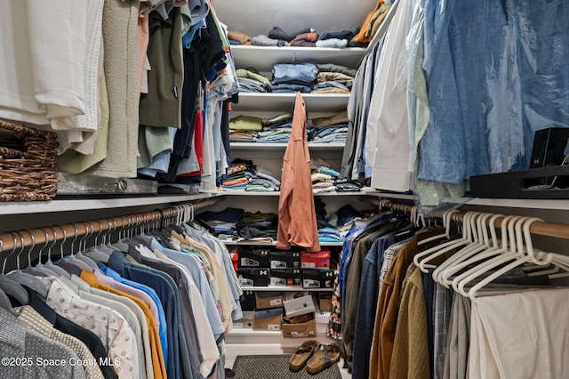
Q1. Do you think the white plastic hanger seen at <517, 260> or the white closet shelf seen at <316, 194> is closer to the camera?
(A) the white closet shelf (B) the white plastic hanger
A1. (B)

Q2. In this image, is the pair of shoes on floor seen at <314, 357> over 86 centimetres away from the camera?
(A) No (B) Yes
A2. (B)

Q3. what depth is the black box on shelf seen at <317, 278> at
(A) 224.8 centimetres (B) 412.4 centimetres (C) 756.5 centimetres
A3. (A)

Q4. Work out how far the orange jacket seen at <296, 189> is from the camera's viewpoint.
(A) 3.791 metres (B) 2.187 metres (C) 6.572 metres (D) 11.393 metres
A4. (B)

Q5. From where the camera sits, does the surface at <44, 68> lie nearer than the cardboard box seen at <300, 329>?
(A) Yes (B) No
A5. (A)

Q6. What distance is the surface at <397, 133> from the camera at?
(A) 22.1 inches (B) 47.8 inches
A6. (B)

